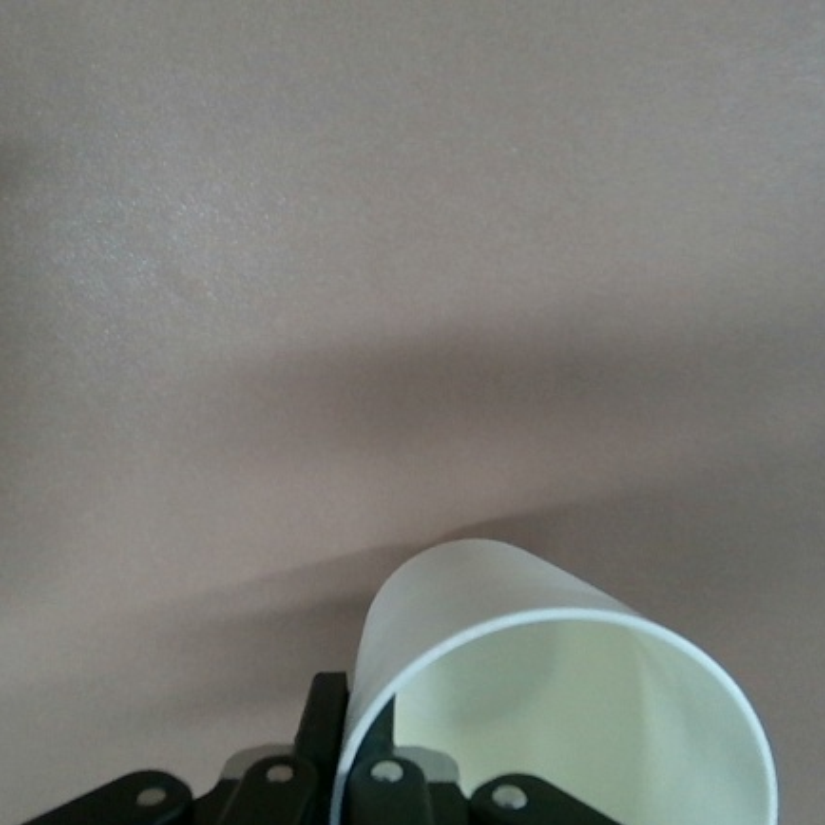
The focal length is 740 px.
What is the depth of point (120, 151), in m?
0.190
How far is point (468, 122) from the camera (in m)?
0.194
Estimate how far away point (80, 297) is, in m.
0.197
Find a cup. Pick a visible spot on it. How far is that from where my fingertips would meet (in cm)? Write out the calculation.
Where the fingertips would meet: at (351, 743), depth ≈ 16.4 cm
Cup: at (516, 670), depth ≈ 20.0 cm
Forward = object depth − fingertip depth = 20.0 − 16.4 = 3.6 cm
Right of the fingertips ≈ 4.2 cm
Down from the fingertips ≈ -0.6 cm
Total distance = √(forward² + right² + down²) = √(3.6² + 4.2² + (-0.6)²) = 5.6 cm
